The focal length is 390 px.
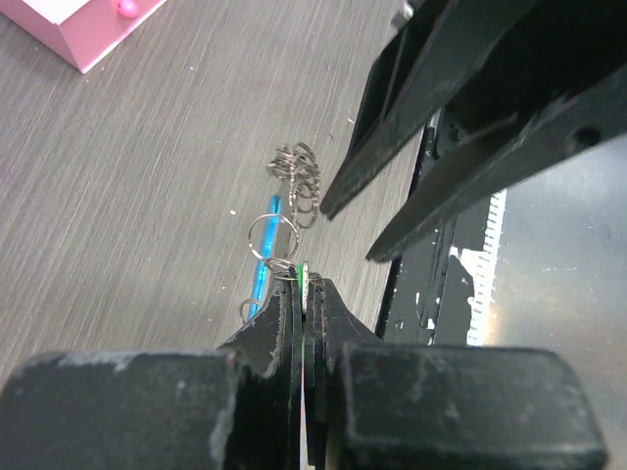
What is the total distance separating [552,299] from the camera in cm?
50.0

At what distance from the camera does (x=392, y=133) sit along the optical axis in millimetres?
128

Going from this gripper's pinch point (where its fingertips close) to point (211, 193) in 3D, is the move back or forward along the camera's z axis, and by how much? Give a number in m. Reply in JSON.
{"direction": "forward", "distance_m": 0.260}

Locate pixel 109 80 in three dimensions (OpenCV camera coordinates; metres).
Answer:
(-0.218, -0.166, 0.404)

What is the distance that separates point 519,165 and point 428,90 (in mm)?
39

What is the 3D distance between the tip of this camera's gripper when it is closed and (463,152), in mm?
81

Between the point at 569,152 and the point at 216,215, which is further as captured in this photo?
the point at 216,215

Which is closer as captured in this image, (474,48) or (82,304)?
(474,48)

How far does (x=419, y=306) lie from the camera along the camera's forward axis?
449 mm

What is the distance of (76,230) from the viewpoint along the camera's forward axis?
36.8 cm

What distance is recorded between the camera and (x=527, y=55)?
0.432 ft

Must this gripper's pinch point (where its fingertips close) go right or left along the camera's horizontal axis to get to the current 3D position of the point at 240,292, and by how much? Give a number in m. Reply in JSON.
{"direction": "left", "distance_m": 0.073}

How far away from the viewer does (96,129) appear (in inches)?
15.39

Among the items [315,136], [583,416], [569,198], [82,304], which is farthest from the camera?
[569,198]

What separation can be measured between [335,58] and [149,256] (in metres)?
0.328

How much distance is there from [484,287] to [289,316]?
1.426ft

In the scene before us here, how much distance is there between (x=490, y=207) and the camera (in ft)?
1.645

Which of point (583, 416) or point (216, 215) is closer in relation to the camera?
point (583, 416)

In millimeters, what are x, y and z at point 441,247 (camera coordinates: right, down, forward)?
(156, 12, 472)

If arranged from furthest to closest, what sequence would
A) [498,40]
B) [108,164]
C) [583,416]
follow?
[108,164] → [498,40] → [583,416]

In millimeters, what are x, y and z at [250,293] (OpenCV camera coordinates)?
(-67, 58, 400)

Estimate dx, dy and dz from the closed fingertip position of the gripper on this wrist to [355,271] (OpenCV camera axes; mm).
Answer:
(49, 21, 287)

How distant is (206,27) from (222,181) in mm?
189

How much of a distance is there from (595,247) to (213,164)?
52.8cm

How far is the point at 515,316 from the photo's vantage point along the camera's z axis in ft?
1.575

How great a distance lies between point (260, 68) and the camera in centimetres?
45.4

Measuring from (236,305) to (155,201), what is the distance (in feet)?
0.446
